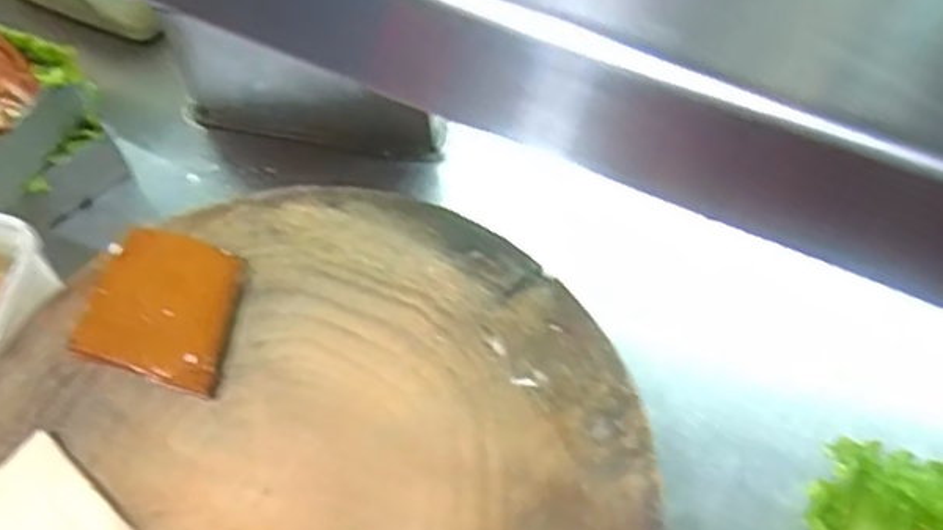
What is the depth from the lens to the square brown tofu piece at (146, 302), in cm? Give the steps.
Edges: (95, 281), (230, 329)
Physical span parallel to the image plane: about 9.8 cm
Span in pixels = sqrt((230 - 95)^2 + (329 - 281)^2) = 143 px
Focal length: about 960 px
Depth = focal length * physical span / span in pixels = 960 * 9.8 / 143 = 65.8 cm
